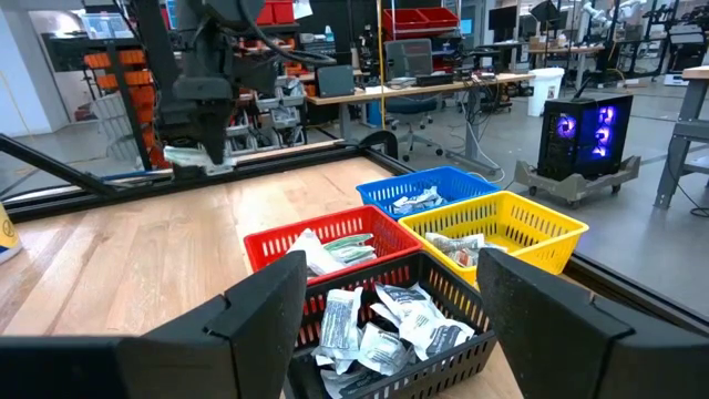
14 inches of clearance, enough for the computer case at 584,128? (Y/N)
N
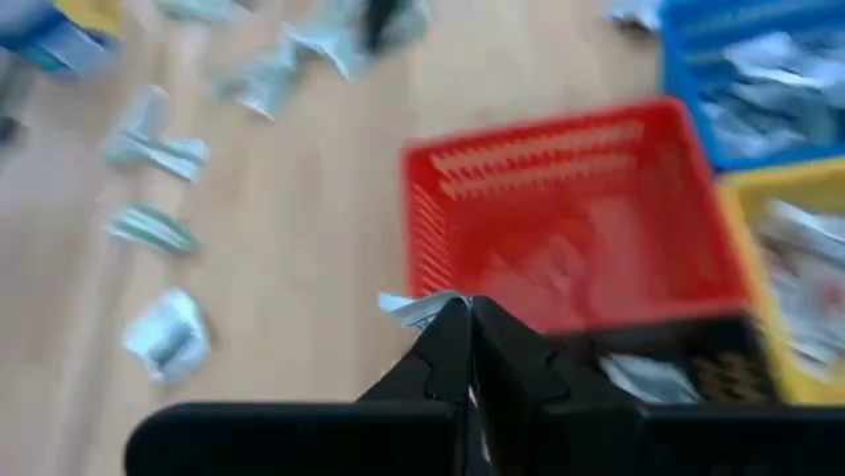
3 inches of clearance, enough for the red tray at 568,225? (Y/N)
N
